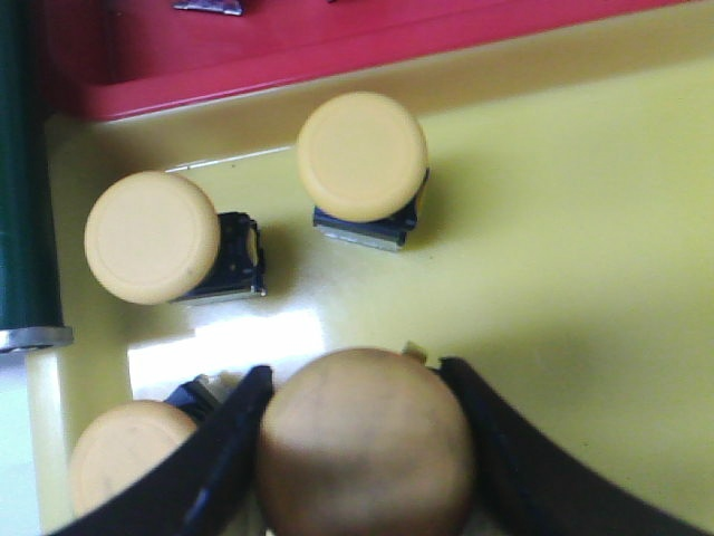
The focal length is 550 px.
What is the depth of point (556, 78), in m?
0.23
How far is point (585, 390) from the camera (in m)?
0.22
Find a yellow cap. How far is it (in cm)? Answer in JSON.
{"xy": [360, 144], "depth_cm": 15.8}
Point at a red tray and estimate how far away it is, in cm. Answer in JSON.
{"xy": [119, 58], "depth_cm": 25.0}
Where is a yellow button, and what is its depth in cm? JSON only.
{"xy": [135, 436], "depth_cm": 14.9}
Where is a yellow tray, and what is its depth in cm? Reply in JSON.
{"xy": [553, 267], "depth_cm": 22.5}
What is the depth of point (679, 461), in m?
0.21
